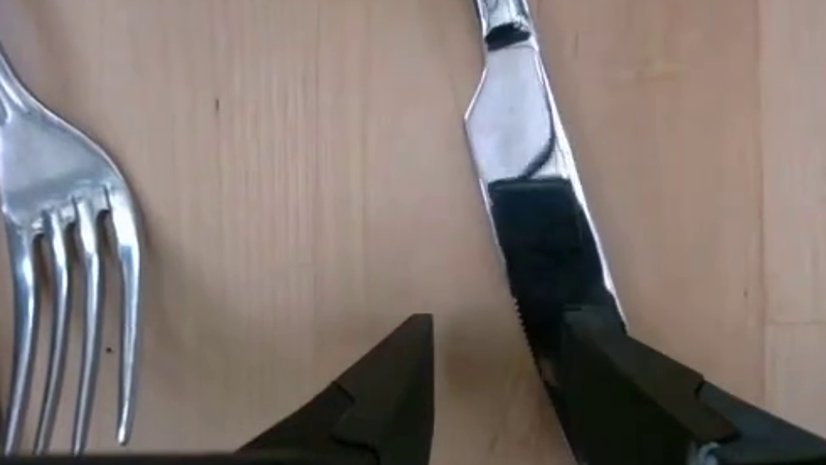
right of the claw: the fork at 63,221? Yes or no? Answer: No
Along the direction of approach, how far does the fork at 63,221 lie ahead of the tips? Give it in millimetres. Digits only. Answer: 13
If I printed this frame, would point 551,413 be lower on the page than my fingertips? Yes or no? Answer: Yes
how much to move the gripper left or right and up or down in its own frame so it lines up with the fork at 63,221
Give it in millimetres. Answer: 92 to the left, 21 up
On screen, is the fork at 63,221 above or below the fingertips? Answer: Above
